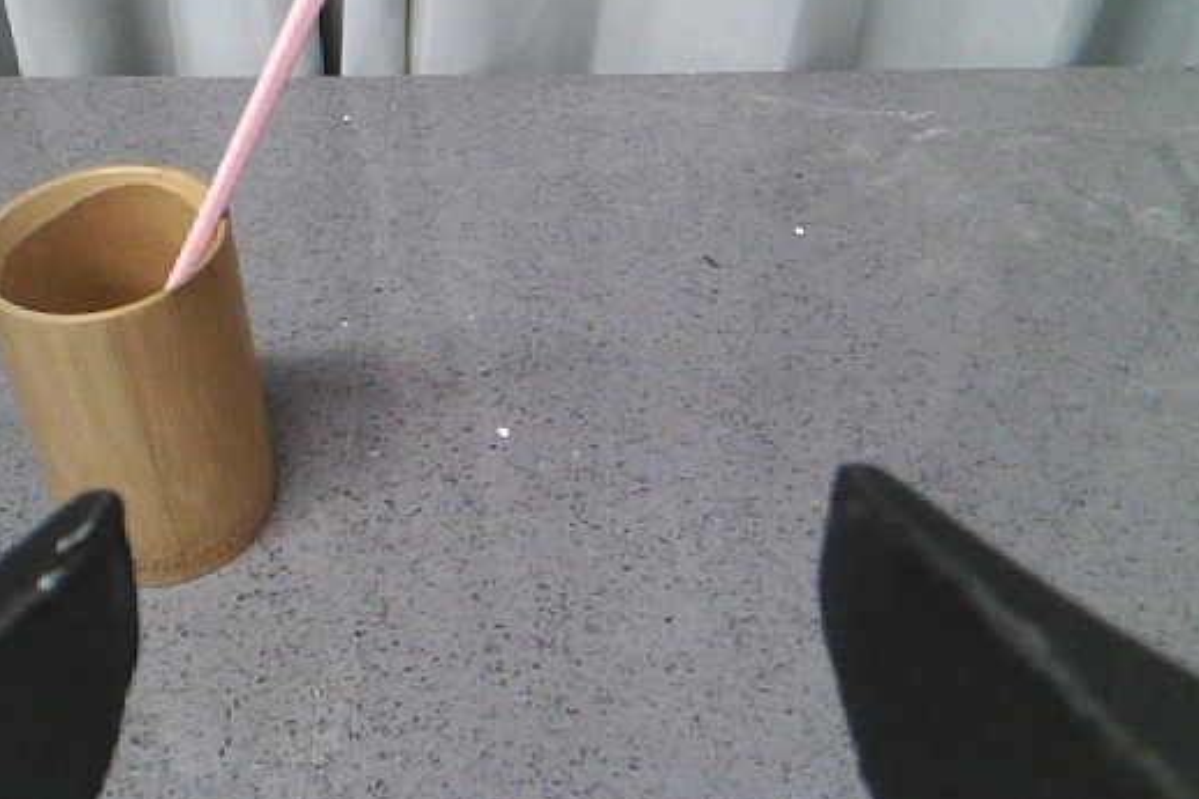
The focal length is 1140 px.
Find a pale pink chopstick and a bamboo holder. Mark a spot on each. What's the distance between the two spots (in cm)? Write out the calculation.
Pale pink chopstick: pixel (260, 116), depth ≈ 35.4 cm
Bamboo holder: pixel (130, 374), depth ≈ 34.6 cm
Difference across the image ≈ 8.7 cm
Depth difference = 35.4 − 34.6 = 0.8 cm
Distance = √(difference across the image² + depth difference²) = √(8.7² + 0.8²) = 8.7 cm
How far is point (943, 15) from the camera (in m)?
0.717
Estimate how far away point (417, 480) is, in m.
0.450
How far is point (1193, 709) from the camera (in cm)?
7.1
